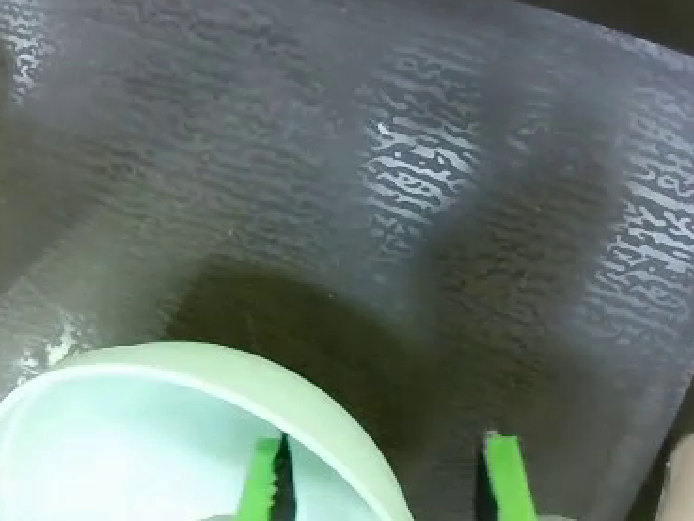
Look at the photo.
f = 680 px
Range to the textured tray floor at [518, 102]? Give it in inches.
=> 5.8 in
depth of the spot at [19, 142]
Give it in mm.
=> 176 mm
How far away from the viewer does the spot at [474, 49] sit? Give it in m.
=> 0.146 m
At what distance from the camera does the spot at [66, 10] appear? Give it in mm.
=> 163 mm
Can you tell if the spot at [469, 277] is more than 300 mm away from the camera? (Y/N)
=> N
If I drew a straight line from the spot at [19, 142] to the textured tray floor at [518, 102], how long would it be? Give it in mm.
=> 134 mm
